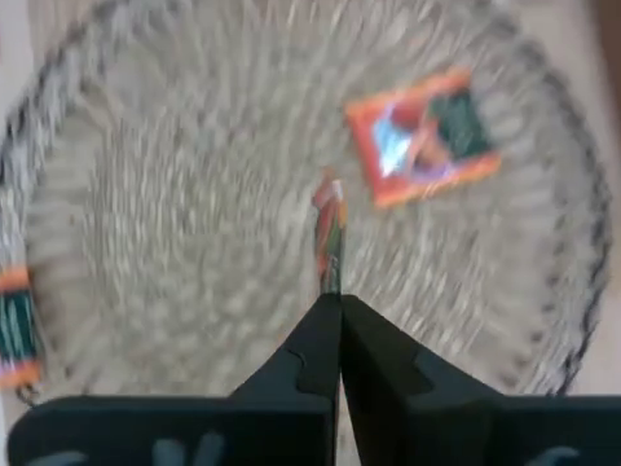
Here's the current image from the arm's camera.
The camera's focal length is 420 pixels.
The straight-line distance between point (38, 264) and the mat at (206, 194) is 0.11 metres.
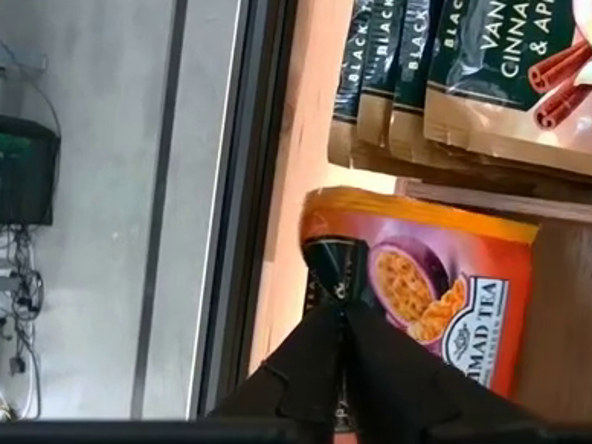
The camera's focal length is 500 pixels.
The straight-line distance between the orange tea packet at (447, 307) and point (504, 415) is 0.06 metres.
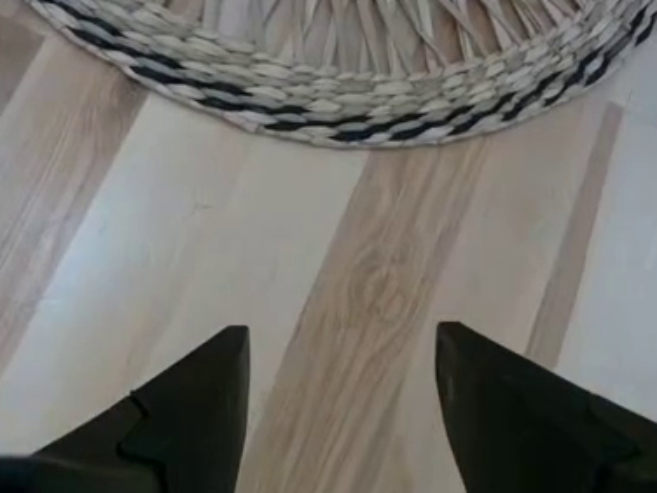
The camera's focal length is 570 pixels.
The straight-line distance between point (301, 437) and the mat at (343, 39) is 0.15 metres.
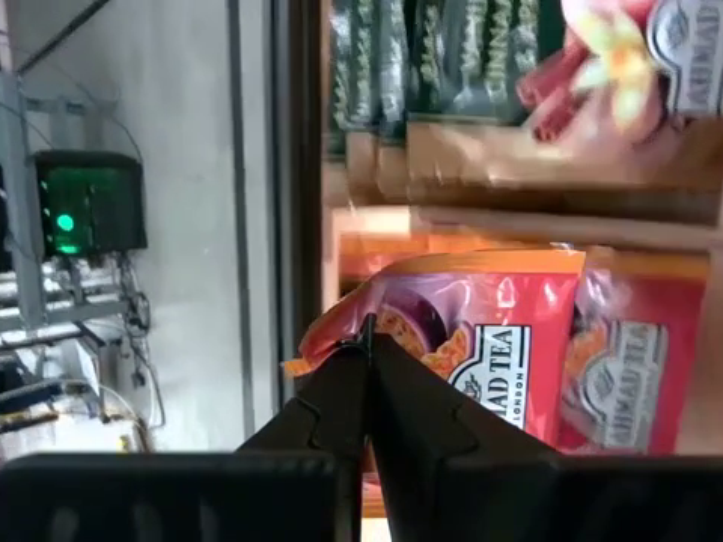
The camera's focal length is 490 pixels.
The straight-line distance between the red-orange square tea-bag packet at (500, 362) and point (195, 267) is 2.06 metres.
